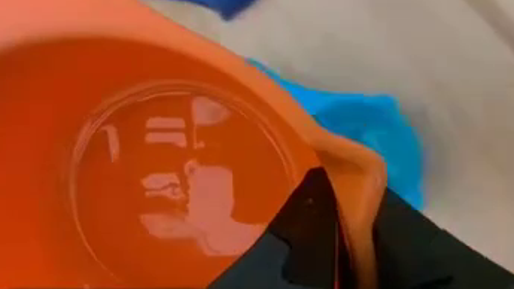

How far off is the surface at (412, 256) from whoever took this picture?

0.066 m

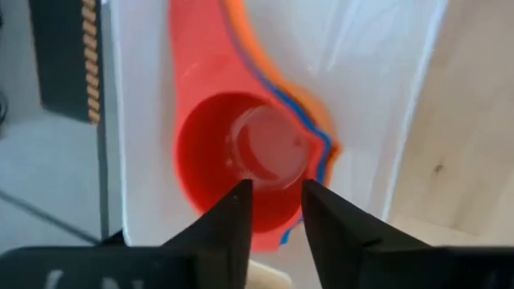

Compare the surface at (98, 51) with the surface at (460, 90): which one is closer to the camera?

the surface at (460, 90)

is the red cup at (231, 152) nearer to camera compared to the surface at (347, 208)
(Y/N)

N

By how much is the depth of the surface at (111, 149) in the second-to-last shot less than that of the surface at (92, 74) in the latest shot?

1.207 m

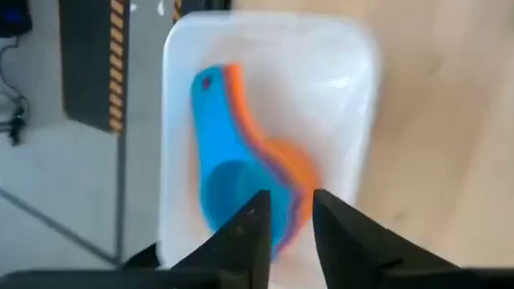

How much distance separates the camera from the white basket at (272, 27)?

0.249 m

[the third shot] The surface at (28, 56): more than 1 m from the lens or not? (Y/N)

Y

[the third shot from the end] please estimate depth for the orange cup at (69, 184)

0.147 m

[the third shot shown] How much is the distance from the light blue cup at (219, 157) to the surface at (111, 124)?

1.576 m

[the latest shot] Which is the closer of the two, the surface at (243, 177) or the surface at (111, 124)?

the surface at (243, 177)

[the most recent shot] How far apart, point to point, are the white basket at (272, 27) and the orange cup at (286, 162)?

0.112 m

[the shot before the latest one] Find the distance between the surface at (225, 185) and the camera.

0.153 m

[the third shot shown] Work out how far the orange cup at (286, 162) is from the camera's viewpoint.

0.213 m

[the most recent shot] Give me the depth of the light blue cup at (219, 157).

0.214 m

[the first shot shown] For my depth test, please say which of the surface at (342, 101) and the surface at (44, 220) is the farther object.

the surface at (342, 101)

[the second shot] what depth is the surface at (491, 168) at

0.143 m

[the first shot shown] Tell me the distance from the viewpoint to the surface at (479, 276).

0.059 m

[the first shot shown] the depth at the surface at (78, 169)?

0.146 m

